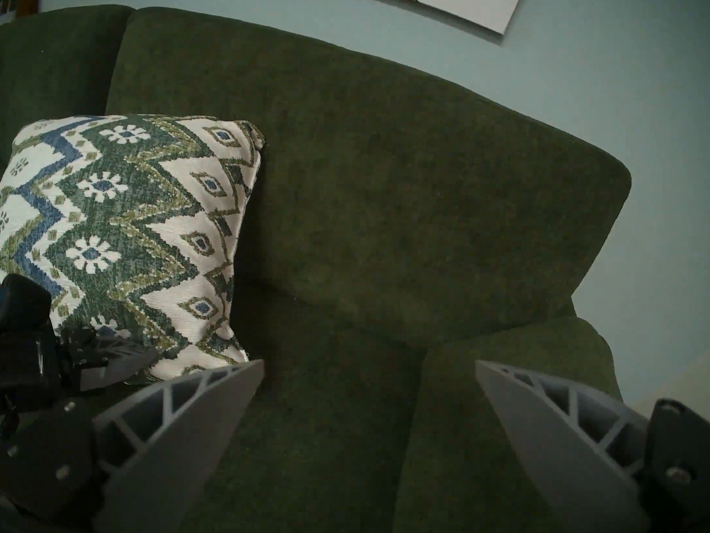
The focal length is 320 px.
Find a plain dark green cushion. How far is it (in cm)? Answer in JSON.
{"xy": [414, 207], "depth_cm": 49.1}
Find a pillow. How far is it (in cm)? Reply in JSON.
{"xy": [117, 212], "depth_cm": 31.2}
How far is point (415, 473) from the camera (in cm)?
37.1
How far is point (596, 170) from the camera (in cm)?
45.4
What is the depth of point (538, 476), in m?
0.073
